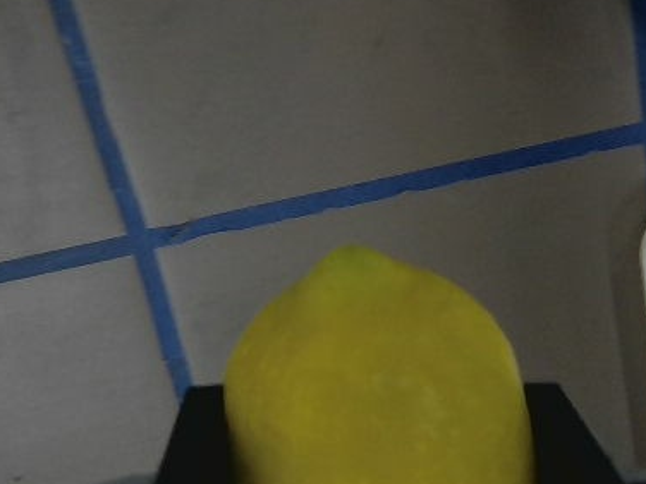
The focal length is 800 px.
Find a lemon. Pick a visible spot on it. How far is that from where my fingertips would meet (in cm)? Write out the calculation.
Where the fingertips would meet: at (371, 426), depth: about 16.0 cm
Lemon: at (375, 409), depth: about 12.5 cm
Forward = object depth - fingertip depth = 12.5 - 16.0 = -3.5 cm
Right of the fingertips: about -0.2 cm
Down from the fingertips: about -1.5 cm
Straight-line distance = sqrt(forward^2 + right^2 + down^2) = sqrt((-3.5)^2 + (-0.2)^2 + (-1.5)^2) = 3.8 cm
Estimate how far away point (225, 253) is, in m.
0.366
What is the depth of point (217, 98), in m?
0.344
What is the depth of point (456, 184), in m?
0.363
